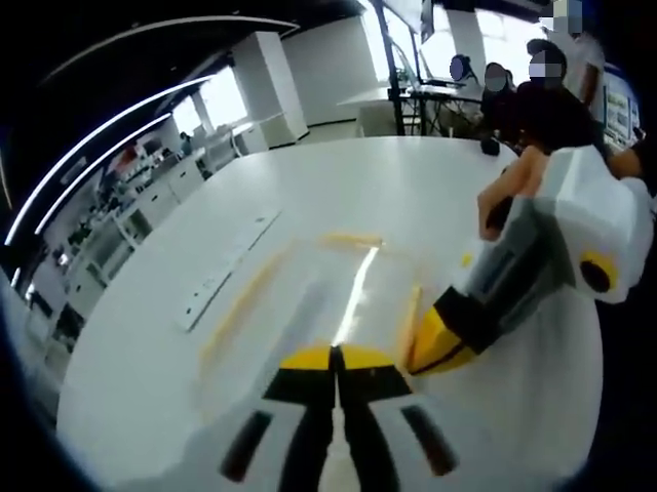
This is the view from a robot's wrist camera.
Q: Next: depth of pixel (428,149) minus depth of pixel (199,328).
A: 26.7 centimeters
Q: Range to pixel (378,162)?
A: 51.0 centimeters
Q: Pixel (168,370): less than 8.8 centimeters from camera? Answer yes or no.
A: No
